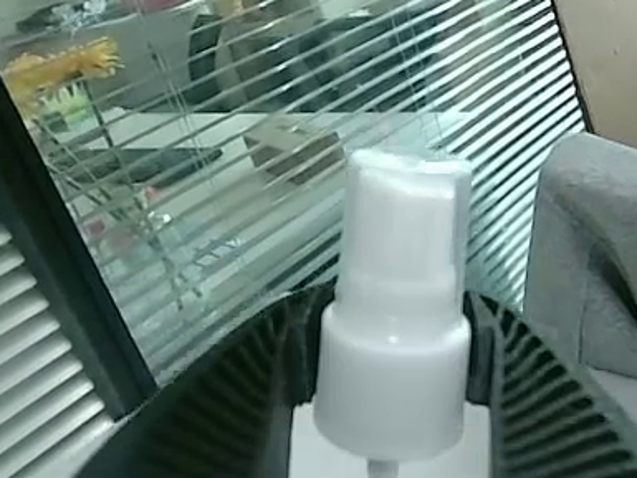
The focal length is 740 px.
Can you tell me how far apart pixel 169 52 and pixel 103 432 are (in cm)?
36.1

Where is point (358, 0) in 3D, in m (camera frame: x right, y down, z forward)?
(0.045, -0.279, 0.858)

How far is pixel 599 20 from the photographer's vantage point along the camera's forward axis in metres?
1.076

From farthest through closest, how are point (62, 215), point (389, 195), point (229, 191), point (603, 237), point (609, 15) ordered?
point (609, 15) → point (229, 191) → point (62, 215) → point (603, 237) → point (389, 195)

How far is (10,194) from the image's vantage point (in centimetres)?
64.5

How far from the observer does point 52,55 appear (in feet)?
2.188

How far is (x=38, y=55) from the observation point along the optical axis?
660 mm

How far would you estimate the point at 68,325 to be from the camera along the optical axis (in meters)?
0.698

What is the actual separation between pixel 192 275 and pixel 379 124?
0.303 m

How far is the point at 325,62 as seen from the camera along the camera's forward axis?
846mm

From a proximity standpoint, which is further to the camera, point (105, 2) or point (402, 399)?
point (105, 2)

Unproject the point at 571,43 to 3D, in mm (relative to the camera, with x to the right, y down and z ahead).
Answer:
(370, -286, 1045)

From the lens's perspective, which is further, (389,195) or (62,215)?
(62,215)

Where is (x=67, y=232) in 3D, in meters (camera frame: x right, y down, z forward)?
(-0.211, -0.007, 0.669)

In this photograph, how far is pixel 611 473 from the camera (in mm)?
86

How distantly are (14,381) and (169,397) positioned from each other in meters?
0.638

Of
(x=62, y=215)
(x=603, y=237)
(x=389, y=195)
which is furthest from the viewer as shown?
(x=62, y=215)

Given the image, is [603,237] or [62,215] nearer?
[603,237]

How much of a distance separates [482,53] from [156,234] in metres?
0.518

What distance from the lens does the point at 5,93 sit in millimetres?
619

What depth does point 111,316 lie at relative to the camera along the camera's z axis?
2.310 ft

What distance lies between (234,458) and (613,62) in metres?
1.150
